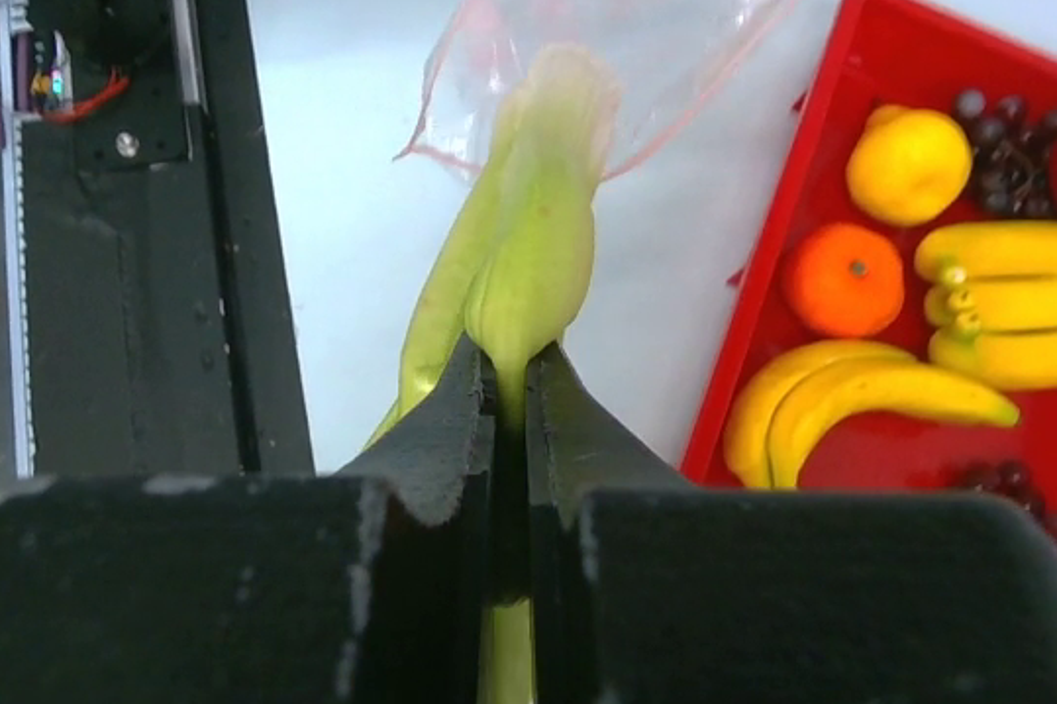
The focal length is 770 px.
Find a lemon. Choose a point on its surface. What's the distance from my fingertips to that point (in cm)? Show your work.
Where the fingertips would meet: at (514, 342), depth ~ 14.9 cm
Lemon: at (910, 161), depth ~ 49.0 cm
Ahead = object depth - fingertip depth = 49.0 - 14.9 = 34.1 cm
Right of the fingertips ~ 25.2 cm
Down from the fingertips ~ -7.7 cm
Distance = sqrt(ahead**2 + right**2 + down**2) = sqrt(34.1**2 + 25.2**2 + (-7.7)**2) = 43.1 cm
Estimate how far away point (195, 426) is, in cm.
46.9
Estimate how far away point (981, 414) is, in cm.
44.0
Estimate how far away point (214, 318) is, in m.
0.489
